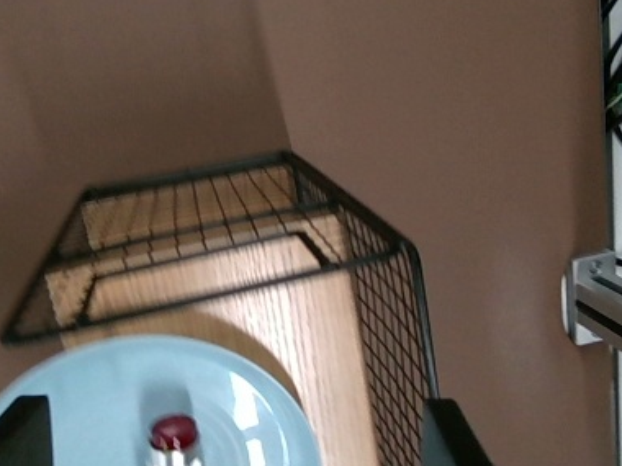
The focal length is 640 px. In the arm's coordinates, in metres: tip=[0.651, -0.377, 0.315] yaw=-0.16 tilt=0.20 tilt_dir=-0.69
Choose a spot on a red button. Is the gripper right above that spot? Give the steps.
Red button: pixel (175, 432)
Going straight down, the gripper lands at: (199, 259)
Offset right in the picture ≈ -0.017 m
Offset up in the picture ≈ -0.092 m
Picture right, in the arm's axes = (cos(yaw), sin(yaw)) = (cos(-0.16), sin(-0.16)) = (0.987, -0.159)
Picture up, in the arm's axes = (-sin(yaw), cos(yaw)) = (0.159, 0.987)
Move = offset right × picture right + offset up × picture up = -0.017 × (0.987, -0.159) + (-0.092) × (0.159, 0.987) = (-0.031, -0.088) m
Target = tip + move = (0.651, -0.377) + (-0.031, -0.088) = (0.620, -0.465) m
Length of the move = √((-0.031)² + (-0.088)²) = 0.093 m
Lined up (within 0.02 m)? 0.093 ≥ 0.02, so no
